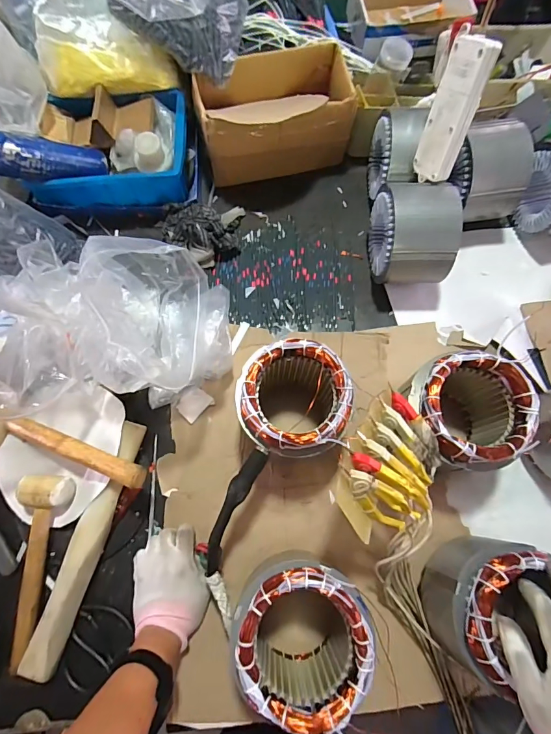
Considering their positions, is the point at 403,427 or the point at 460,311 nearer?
the point at 403,427

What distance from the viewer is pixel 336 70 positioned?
0.74m

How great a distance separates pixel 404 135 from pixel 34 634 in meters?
0.92

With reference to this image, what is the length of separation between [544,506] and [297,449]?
42.2 cm

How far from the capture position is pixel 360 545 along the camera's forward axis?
57.0cm

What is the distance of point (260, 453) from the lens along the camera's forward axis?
1.605ft

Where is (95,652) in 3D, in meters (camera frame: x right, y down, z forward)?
(-0.247, 0.392, 0.529)

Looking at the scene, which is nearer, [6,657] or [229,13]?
[6,657]

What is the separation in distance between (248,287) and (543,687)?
25.28 inches

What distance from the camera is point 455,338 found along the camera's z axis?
26.49 inches

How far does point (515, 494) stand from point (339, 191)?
639 millimetres

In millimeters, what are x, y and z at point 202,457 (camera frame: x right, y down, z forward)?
(-115, 143, 609)

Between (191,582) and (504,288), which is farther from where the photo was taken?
(504,288)

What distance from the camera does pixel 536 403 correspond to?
18.43 inches

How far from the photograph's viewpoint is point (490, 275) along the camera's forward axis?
0.72 metres

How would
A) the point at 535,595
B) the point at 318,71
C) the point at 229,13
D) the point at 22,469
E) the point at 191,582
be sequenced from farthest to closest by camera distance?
the point at 318,71, the point at 229,13, the point at 22,469, the point at 191,582, the point at 535,595

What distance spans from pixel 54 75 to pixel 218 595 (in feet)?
2.94

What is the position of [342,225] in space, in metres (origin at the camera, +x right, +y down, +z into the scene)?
(0.131, -0.279, 0.759)

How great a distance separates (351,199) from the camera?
30.79 inches

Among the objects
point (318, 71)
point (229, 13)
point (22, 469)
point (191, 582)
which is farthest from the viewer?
point (318, 71)

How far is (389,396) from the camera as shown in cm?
46.3

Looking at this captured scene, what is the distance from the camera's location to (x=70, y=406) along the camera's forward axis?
0.61 m

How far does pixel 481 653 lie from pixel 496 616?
1.71 inches
